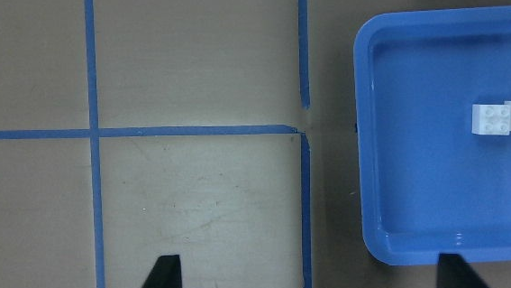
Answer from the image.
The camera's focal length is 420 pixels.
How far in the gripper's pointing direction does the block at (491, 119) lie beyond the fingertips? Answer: around 0.29 m
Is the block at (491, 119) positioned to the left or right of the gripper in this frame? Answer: right
